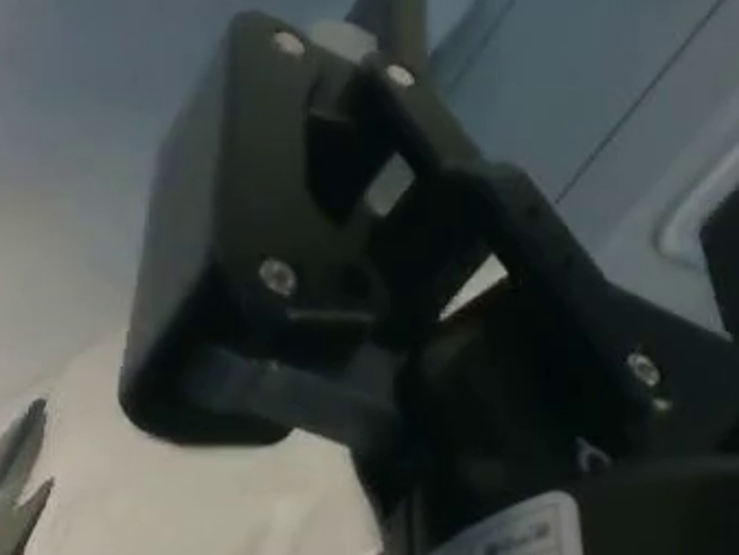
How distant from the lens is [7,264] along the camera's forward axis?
53.9cm

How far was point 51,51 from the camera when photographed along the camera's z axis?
18.45 inches

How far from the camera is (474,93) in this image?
22.81 inches

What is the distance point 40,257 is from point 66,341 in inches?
2.22

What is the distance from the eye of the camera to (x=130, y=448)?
2.366 feet

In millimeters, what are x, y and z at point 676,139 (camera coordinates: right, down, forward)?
(117, -53, 508)

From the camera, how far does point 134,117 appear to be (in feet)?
1.689

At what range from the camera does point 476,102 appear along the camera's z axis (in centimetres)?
57.9

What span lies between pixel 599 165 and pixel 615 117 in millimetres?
20

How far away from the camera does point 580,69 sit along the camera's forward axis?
53.9cm

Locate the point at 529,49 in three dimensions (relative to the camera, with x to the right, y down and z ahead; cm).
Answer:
(6.7, -9.5, 55.7)

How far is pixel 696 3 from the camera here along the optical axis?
0.500m

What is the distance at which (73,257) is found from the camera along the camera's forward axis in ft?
1.822

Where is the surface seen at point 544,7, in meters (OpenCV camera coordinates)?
(0.072, -0.111, 0.549)
